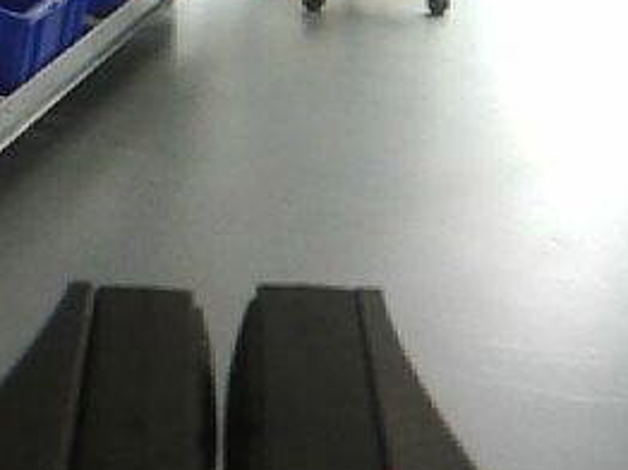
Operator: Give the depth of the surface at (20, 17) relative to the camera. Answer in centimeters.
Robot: ~193.9 cm.
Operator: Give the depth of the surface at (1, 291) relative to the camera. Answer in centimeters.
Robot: ~188.4 cm.
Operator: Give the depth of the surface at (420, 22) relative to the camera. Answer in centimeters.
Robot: ~329.9 cm.
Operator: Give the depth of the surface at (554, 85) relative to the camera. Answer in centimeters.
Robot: ~293.6 cm.
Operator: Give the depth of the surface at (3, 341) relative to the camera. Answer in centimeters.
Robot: ~176.1 cm.
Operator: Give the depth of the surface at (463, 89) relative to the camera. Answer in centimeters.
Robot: ~285.3 cm.
